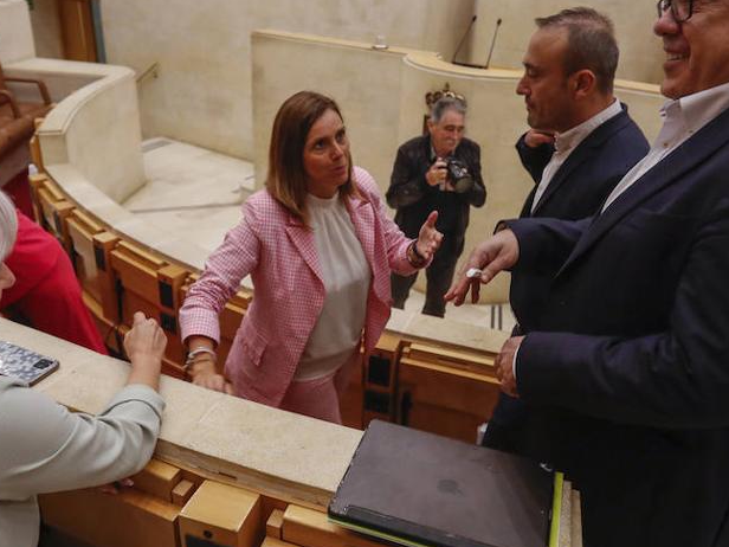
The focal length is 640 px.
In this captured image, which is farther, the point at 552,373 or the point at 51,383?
the point at 51,383

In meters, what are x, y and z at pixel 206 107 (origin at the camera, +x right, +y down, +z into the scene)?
(-2.11, -2.22, 8.35)

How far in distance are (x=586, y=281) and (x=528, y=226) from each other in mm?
413

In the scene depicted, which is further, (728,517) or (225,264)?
(225,264)

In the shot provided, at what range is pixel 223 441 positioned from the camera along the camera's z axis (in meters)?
1.17

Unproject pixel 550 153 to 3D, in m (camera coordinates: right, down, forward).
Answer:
(0.68, -0.44, 2.34)

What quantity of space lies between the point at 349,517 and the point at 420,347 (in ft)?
3.12

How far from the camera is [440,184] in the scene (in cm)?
309

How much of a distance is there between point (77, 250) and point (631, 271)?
263 cm

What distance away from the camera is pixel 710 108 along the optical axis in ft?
3.34

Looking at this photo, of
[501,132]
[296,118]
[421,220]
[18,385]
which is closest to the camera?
[18,385]

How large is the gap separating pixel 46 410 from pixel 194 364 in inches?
22.0

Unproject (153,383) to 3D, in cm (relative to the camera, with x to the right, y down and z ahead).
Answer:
(-42, 22, 128)

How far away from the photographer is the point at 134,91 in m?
6.19

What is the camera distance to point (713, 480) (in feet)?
3.55

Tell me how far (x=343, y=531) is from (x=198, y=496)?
258mm

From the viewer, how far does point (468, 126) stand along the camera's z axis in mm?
4545

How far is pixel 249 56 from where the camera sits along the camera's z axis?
306 inches

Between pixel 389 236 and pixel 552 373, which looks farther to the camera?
pixel 389 236

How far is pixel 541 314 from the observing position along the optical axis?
1.40 metres

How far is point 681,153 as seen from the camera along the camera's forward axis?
3.34ft

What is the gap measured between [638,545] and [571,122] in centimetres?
106

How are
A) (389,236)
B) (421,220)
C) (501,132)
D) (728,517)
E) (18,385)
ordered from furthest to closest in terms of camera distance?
(501,132)
(421,220)
(389,236)
(728,517)
(18,385)
